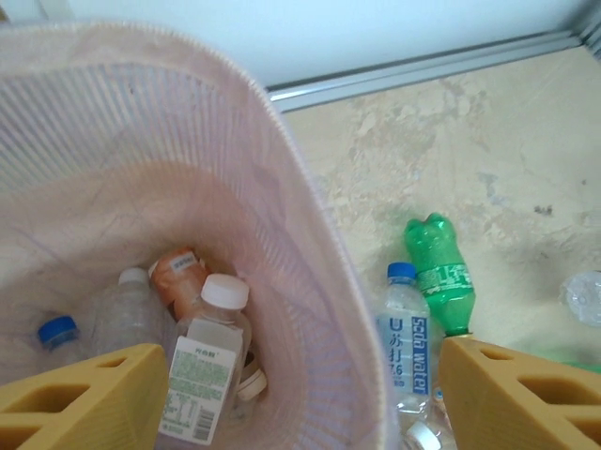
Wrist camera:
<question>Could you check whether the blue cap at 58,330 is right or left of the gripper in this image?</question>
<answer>Left.</answer>
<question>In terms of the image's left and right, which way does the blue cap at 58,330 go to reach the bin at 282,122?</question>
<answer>Right.</answer>
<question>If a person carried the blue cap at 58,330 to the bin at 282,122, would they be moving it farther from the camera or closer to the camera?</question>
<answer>Closer.</answer>
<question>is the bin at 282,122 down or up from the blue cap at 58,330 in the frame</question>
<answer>Up.</answer>
